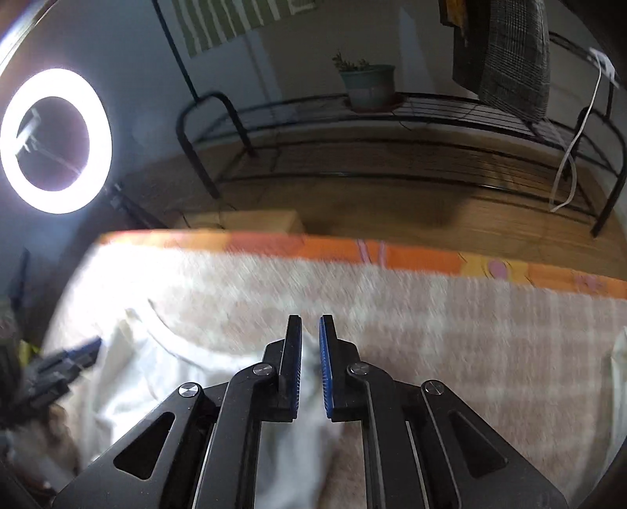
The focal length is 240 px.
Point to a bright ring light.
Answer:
(55, 141)

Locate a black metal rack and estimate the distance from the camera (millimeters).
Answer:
(392,129), 808 millimeters

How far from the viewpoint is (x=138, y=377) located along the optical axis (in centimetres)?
14.3

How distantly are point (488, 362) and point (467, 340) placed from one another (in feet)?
0.062

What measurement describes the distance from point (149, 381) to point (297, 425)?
120mm

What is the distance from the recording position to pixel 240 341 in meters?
0.145

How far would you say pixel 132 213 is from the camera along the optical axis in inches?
13.24

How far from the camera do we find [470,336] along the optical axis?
108 mm

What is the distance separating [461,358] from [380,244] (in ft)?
0.311

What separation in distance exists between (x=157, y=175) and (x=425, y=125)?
1510 millimetres

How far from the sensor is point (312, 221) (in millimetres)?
640

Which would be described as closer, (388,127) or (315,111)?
(315,111)

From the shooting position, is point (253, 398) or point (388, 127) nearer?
point (253, 398)

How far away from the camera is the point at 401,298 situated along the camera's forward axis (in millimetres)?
134

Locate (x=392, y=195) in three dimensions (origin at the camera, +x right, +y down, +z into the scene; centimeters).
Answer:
(23.2, -18.1, 62.9)

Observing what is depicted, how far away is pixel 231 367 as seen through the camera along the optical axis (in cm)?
13.4

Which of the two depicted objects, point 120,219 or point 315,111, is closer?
point 120,219

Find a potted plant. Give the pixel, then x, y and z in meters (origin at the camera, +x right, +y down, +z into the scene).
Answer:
[368, 86], at (0.144, -0.420, 0.462)

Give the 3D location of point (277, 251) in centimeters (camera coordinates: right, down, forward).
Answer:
(-2.5, -0.6, 18.5)

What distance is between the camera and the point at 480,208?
52.7 cm
